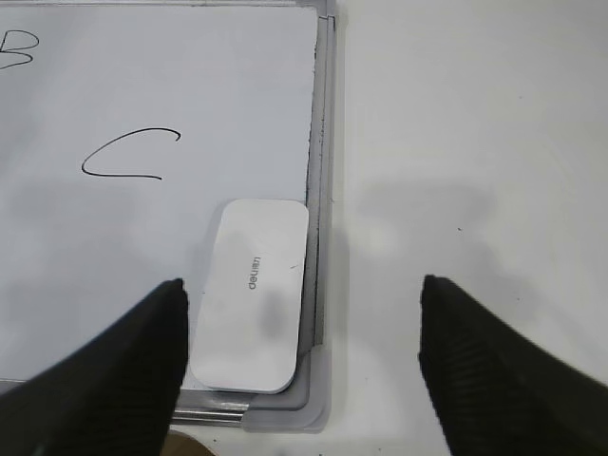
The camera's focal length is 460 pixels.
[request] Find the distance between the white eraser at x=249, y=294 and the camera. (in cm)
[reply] 28.3 centimeters
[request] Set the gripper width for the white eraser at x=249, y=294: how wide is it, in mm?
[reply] 61 millimeters
